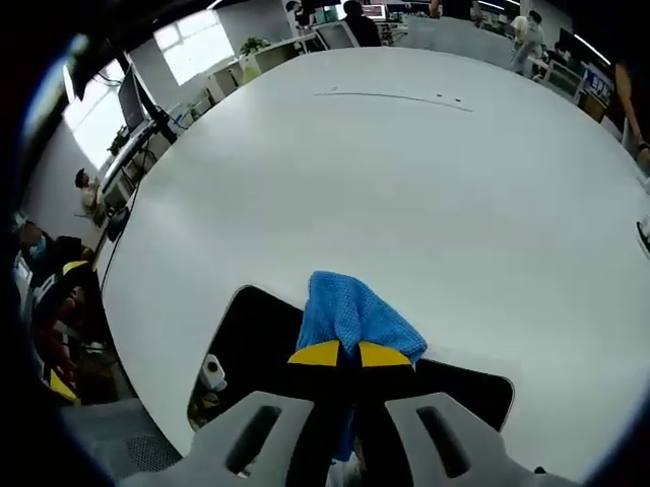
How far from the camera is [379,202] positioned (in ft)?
0.604

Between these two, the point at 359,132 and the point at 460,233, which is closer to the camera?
the point at 460,233

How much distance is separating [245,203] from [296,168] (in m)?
0.070

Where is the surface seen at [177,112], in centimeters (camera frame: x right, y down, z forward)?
(-304.8, -257.2, 259.8)

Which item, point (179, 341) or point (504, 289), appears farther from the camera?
point (179, 341)

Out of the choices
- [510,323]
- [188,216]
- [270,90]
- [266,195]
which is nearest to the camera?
[510,323]

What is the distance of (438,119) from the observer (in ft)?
0.787

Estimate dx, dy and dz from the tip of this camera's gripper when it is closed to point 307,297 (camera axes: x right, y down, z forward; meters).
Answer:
(-0.033, -0.017, 0.026)

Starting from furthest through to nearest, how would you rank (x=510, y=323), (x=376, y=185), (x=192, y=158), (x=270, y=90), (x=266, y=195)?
(x=270, y=90) > (x=192, y=158) > (x=266, y=195) > (x=376, y=185) > (x=510, y=323)

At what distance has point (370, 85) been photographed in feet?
1.097

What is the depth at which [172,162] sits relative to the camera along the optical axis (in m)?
0.376

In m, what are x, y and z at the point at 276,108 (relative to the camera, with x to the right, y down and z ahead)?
(-0.121, -0.279, 0.352)

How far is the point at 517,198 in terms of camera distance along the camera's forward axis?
0.515 ft

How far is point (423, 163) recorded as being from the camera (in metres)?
0.199

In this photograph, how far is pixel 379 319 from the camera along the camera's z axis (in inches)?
4.39

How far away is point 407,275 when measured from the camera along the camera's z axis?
0.484ft

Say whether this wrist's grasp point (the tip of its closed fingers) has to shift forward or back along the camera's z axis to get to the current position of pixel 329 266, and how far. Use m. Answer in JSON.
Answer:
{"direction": "forward", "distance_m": 0.036}

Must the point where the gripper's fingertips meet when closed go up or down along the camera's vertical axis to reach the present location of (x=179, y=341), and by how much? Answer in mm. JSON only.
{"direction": "down", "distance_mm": 39}

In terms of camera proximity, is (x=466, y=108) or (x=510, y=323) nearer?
(x=510, y=323)

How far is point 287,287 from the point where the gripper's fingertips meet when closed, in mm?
64

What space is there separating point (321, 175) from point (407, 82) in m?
0.326

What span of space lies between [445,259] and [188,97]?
4.879 meters

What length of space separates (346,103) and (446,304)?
33.1cm

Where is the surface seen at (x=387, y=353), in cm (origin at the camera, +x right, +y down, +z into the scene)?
(2.4, 5.0, 8.9)

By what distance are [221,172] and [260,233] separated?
15.6cm

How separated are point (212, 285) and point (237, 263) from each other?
0.034 m

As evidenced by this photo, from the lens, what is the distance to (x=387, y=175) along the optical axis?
199 millimetres
